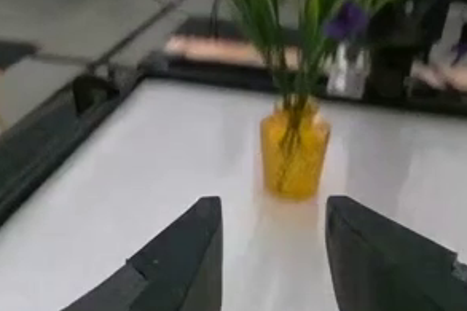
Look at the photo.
Input: Is the yellow vase near (294, 149)'s width under 80 millimetres? Format: JSON
Output: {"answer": true}
Input: depth from camera for the yellow vase near (294, 149)
Report lengths in mm. Format: JSON
Output: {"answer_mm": 519}
